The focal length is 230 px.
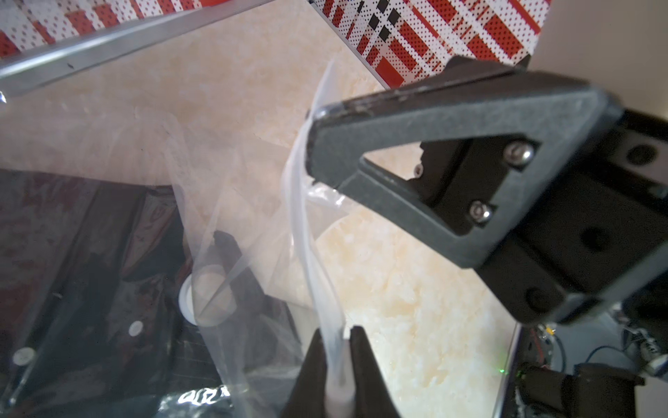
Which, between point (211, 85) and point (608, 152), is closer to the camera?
point (608, 152)

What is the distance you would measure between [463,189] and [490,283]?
1.36 inches

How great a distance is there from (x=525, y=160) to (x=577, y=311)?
49 millimetres

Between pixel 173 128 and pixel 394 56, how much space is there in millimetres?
439

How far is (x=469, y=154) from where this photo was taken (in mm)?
84

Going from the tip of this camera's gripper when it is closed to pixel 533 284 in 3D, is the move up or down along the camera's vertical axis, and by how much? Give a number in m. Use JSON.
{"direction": "up", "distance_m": 0.027}

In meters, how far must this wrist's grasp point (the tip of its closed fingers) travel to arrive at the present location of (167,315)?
0.218

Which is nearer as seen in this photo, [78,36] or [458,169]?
[458,169]

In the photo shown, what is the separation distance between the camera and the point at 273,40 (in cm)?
39.9

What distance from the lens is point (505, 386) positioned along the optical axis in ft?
1.224

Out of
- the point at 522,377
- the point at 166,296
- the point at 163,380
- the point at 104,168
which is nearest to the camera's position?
the point at 163,380

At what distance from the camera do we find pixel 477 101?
62mm

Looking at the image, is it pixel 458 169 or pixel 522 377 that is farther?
pixel 522 377

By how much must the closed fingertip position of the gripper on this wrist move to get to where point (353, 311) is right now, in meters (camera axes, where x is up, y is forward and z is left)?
(-0.082, 0.221, -0.023)

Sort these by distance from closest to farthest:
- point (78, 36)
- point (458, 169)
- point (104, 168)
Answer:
point (458, 169) < point (104, 168) < point (78, 36)

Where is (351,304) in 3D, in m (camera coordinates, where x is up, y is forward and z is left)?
(-0.125, 0.318, -0.021)

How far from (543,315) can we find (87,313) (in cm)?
32.7

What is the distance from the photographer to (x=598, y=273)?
67mm

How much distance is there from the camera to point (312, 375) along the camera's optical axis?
6.9cm

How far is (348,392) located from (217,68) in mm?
409

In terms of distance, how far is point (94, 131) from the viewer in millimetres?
264

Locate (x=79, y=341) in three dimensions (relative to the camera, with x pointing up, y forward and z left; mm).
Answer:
(-110, 202, 223)

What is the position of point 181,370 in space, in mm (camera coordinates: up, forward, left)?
(-143, 217, 145)

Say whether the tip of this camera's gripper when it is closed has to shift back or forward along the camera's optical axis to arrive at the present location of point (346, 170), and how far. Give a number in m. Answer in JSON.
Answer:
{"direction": "back", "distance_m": 0.025}

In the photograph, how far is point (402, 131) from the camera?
0.065 m

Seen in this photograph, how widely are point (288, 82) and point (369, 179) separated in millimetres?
372

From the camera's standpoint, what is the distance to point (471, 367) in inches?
14.22
